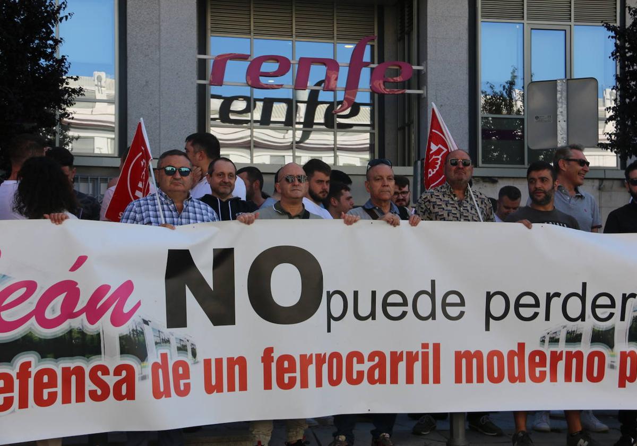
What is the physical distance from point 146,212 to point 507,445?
311cm

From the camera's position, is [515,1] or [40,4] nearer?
[40,4]

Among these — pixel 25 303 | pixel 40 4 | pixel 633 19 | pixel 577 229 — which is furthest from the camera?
pixel 633 19

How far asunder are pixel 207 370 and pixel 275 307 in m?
0.58

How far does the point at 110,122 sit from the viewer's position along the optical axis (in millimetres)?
13266

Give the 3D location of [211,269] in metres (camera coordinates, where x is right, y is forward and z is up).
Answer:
(-0.68, 4.90, -0.30)

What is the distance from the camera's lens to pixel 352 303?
16.5 feet

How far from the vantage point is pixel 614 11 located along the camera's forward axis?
1492cm

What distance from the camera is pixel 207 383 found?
4746 mm

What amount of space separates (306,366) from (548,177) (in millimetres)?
2387

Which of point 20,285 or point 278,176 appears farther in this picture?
point 278,176

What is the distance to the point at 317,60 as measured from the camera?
1407cm

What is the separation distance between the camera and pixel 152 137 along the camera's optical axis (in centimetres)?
1305

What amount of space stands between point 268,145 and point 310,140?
0.83 metres

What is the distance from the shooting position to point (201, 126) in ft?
47.6

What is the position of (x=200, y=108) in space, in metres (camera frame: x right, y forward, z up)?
(-2.20, 14.48, 2.13)

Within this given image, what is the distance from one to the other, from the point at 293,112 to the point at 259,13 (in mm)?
2021

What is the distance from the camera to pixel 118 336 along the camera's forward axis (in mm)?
4602

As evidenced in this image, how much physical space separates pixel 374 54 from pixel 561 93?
25.8ft

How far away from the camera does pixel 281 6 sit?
15023mm

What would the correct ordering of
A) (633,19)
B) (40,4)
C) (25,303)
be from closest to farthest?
(25,303), (40,4), (633,19)

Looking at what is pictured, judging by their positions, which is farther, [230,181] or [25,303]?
[230,181]

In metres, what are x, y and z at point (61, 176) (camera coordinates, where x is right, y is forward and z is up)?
(-1.59, 4.79, 0.29)
